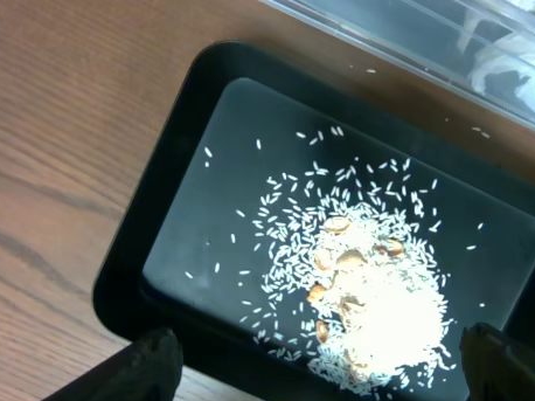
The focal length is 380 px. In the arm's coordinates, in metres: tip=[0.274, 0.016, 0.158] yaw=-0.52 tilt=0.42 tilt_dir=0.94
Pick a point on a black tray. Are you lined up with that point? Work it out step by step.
Black tray: pixel (250, 99)
Going straight down, the gripper lands at: (304, 250)
Gap right in the image ~ -0.037 m
Gap up in the image ~ 0.101 m
Image right, in the arm's axes = (cos(yaw), sin(yaw)) = (cos(-0.52), sin(-0.52)) = (0.868, -0.497)
Image up, in the arm's axes = (-sin(yaw), cos(yaw)) = (0.497, 0.868)
Move = gap right * image right + gap up * image up = -0.037 * (0.868, -0.497) + 0.101 * (0.497, 0.868) = (0.018, 0.106) m
Target = tip + move = (0.274, 0.016) + (0.018, 0.106) = (0.292, 0.122) m
Distance to move = sqrt(0.018**2 + 0.106**2) = 0.108 m
Lined up (within 0.02 m)? 0.108 >= 0.02, so no
